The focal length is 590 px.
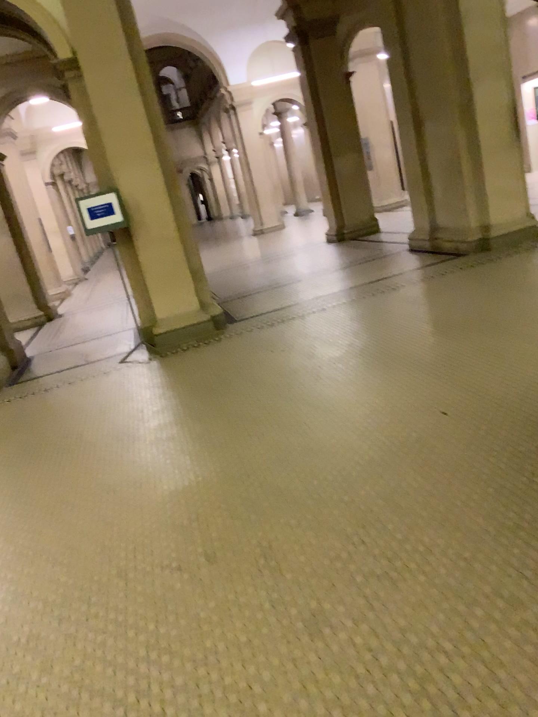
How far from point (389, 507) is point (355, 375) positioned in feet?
5.95

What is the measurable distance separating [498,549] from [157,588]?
4.42 ft

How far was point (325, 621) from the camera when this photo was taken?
2031 millimetres

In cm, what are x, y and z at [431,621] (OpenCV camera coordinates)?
(53, 87, 192)

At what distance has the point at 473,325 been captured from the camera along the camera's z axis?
187 inches

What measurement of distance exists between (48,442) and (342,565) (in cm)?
297

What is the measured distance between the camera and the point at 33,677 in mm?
2092

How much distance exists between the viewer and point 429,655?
1.80 metres

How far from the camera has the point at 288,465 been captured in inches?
127

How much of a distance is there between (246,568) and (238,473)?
0.89m

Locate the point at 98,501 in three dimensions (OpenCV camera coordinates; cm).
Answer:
(-96, 85, 336)

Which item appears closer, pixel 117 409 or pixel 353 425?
pixel 353 425

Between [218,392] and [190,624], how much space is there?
2601 mm

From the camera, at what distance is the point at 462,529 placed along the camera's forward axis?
233 centimetres

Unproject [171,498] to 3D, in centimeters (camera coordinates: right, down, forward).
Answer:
(-52, 79, 318)

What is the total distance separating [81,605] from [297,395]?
217cm

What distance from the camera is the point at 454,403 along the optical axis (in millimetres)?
3486

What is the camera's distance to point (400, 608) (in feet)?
6.59

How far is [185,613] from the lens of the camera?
2246mm
